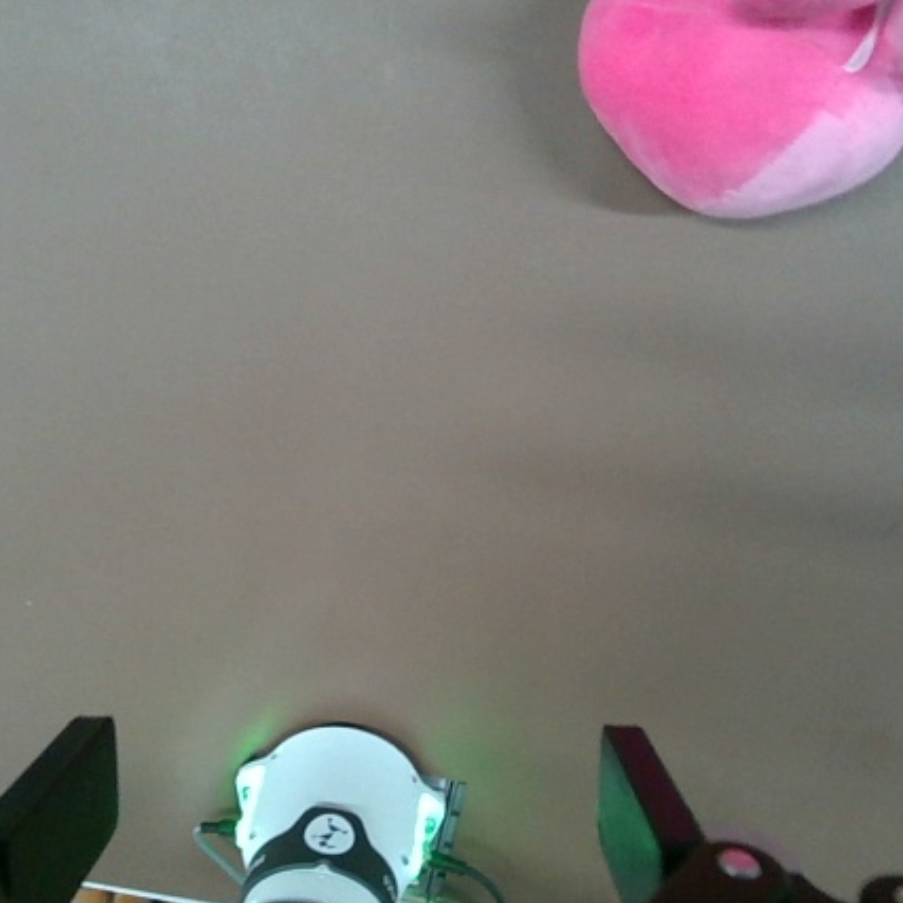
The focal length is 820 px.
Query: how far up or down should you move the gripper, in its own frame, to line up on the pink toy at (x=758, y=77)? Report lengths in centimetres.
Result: You'd move 22.1 cm up.
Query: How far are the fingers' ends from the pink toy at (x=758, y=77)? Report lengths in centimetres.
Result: The pink toy at (x=758, y=77) is 35.9 cm away.
